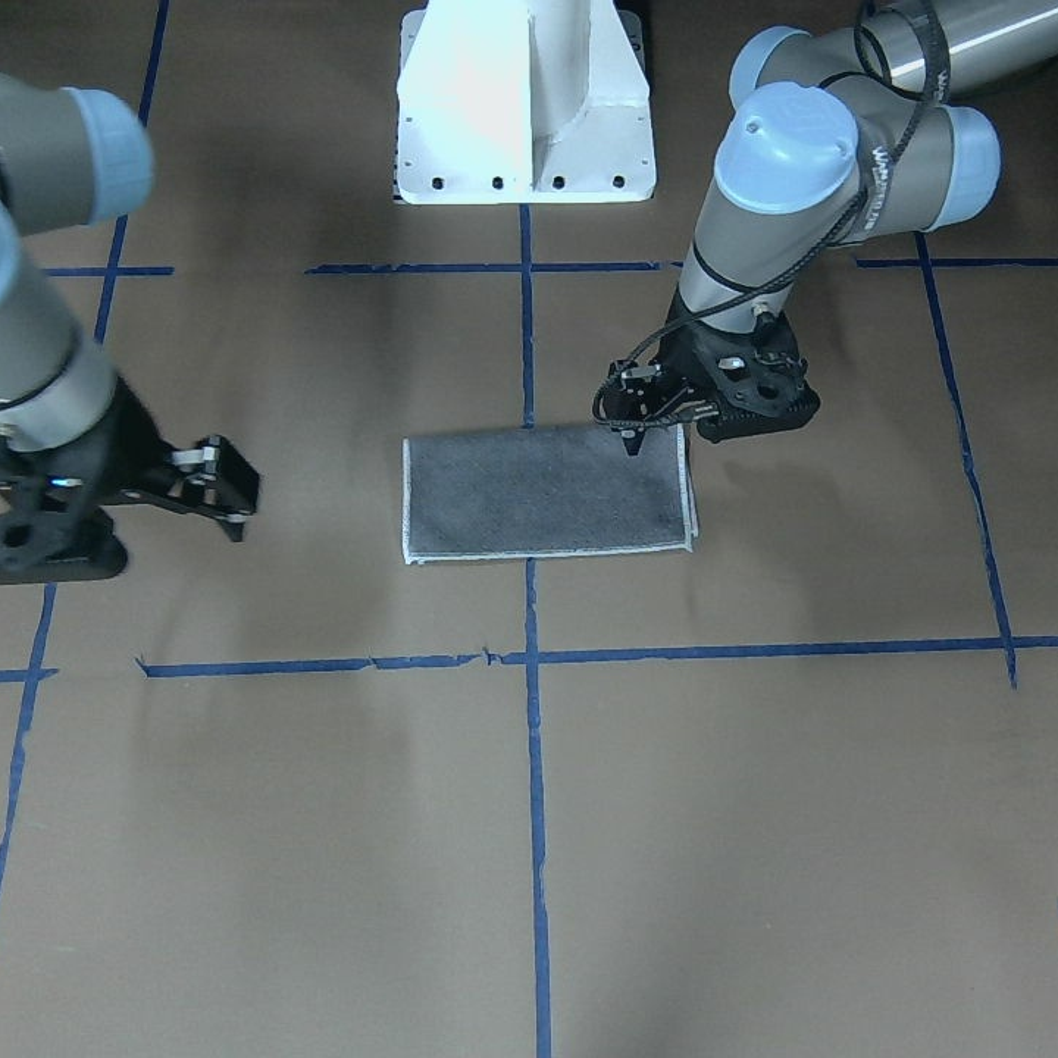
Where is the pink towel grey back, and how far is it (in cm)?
(584, 490), 89.0 cm
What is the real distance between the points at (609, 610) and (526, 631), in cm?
7.1
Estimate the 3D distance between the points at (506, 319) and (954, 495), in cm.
44.7
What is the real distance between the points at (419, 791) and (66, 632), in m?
0.319
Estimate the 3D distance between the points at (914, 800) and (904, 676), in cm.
10.1
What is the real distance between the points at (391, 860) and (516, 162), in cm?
66.4
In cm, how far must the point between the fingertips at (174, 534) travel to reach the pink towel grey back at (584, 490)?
34.0
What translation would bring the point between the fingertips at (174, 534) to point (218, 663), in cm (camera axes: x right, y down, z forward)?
-1.3, 10.4, 11.4
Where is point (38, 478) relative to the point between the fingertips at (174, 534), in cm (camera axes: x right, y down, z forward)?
0.3, -2.9, -17.4
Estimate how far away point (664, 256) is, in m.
1.008
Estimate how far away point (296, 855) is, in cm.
76.6
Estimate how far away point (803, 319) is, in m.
0.985
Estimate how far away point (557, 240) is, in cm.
101.0
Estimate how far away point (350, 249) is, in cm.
99.9
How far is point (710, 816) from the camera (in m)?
0.787
